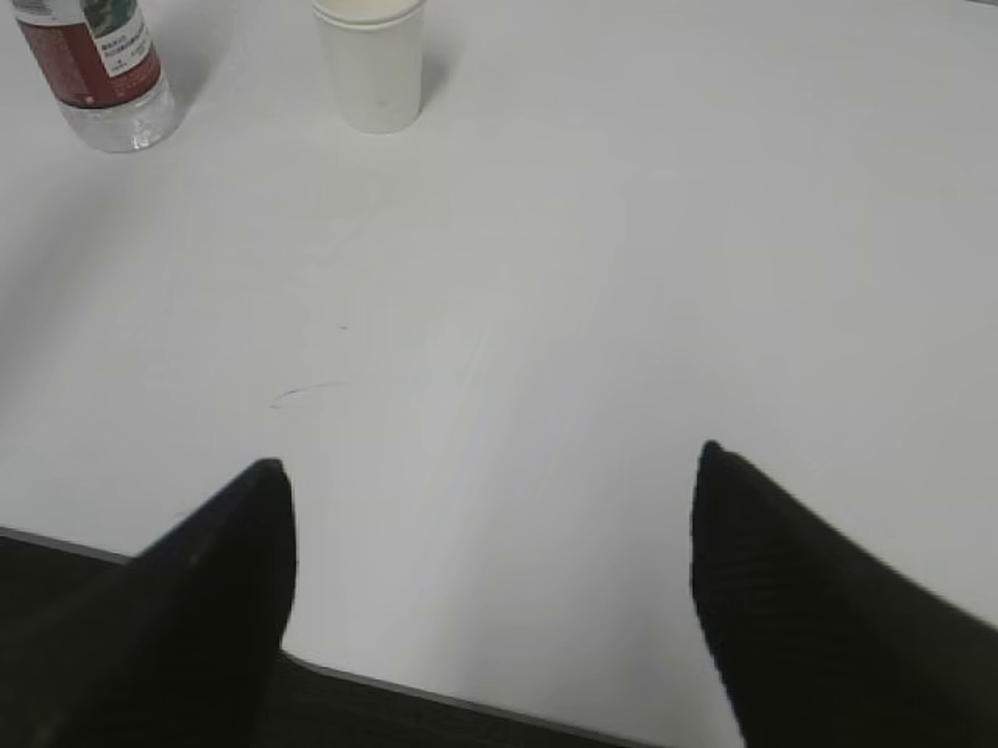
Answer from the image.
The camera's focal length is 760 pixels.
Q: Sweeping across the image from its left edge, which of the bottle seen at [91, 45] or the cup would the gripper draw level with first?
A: the bottle
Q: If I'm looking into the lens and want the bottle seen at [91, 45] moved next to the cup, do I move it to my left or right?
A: left
